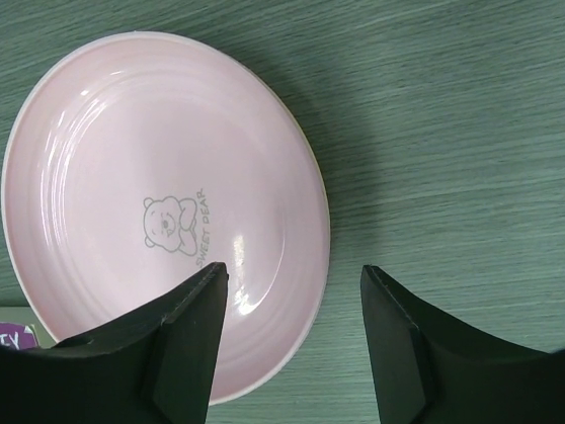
Find the depth of pixel (327, 229). -> 18.5 cm
I want to know how far pixel (426, 104) is from the camera. -> 19.4 cm
Depth reading at pixel (80, 58)? -> 20.5 cm
For this photo, is pixel (104, 216) or pixel (433, 218) closer to the camera? -> Pixel (433, 218)
What distance is pixel (218, 200) from the camera at? -> 21.9 cm
In this photo, does pixel (46, 294) lie less than 60 cm from the point the shot was taken from? True or false? -> True
